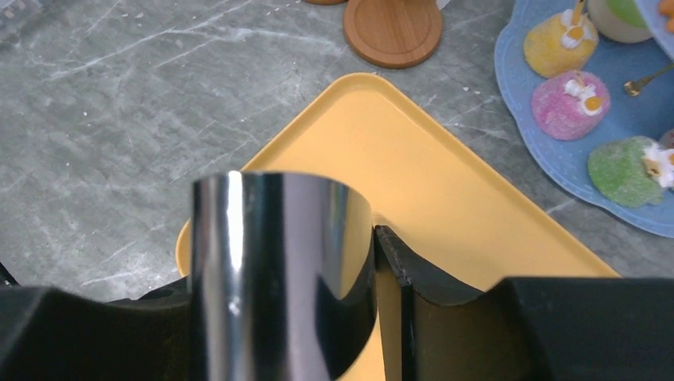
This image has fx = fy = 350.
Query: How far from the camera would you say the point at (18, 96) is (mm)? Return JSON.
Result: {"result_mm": 289}
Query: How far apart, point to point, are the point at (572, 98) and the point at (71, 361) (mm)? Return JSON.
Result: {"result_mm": 321}
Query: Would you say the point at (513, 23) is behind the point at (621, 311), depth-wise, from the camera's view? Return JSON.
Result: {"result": true}
